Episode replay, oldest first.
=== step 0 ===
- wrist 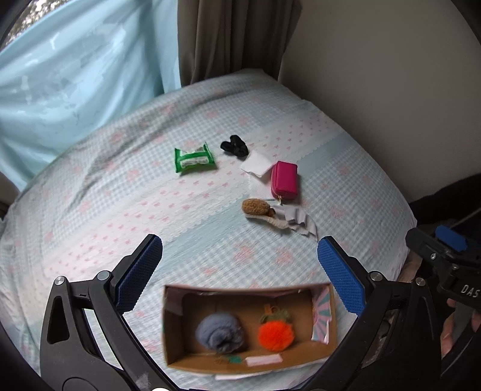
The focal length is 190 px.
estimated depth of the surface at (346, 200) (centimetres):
49.5
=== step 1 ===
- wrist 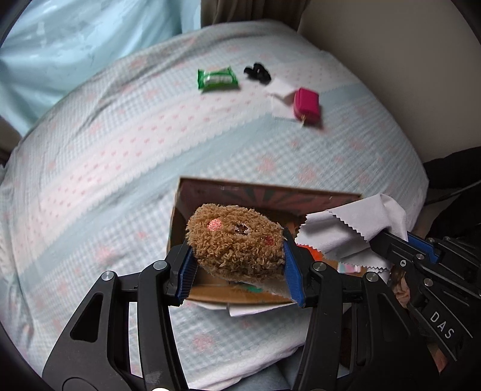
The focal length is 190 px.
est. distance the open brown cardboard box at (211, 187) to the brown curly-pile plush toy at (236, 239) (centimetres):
19.1
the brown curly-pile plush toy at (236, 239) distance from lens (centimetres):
9.4
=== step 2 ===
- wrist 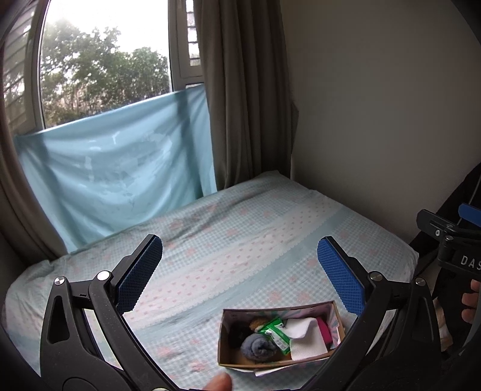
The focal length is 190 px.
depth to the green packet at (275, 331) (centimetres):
35.5
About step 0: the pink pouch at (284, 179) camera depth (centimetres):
46.9
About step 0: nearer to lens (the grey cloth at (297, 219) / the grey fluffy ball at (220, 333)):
grey fluffy ball
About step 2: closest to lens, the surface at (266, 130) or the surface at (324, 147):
surface at (324, 147)
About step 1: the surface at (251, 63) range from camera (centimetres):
51.7
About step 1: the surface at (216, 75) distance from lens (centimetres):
42.8
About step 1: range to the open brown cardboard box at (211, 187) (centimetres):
27.9
